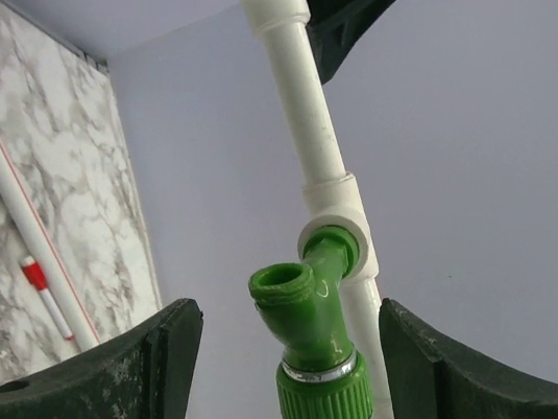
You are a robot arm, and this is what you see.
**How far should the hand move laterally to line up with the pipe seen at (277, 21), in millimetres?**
left: 7 millimetres

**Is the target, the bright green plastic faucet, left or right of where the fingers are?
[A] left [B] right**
[B] right

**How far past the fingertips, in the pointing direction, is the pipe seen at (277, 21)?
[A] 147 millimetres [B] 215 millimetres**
[A] 147 millimetres

